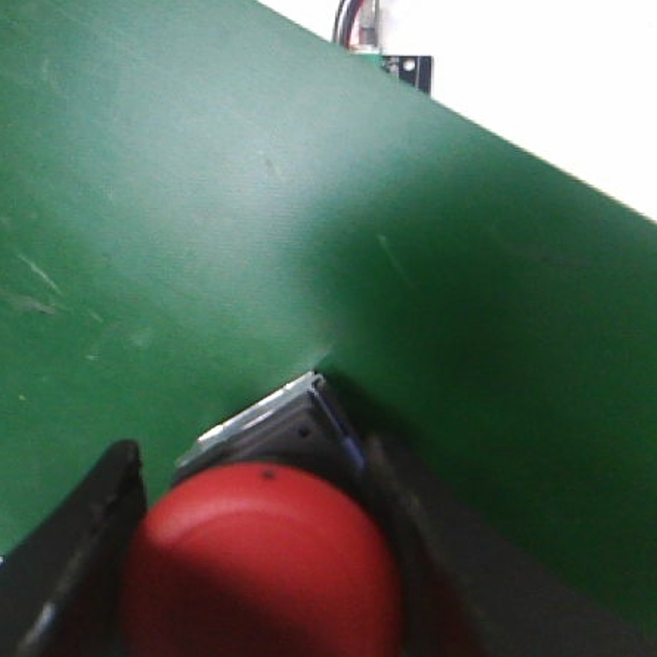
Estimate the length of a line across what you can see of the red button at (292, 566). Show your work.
Actual size ~ 3.4 cm
Opposite edges: (126, 566), (394, 566)
Apparent size = 394 - 126 = 268 px
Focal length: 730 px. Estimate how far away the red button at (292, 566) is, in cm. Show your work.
Depth = focal length * actual size / apparent size = 730 * 3.4 / 268 = 9.3 cm
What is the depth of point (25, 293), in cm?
17.7
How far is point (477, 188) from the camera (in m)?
0.155
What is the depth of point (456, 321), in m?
0.159
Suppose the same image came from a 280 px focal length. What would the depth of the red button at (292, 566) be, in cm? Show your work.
Depth = focal length * actual size / apparent size = 280 * 3.4 / 268 = 3.6 cm
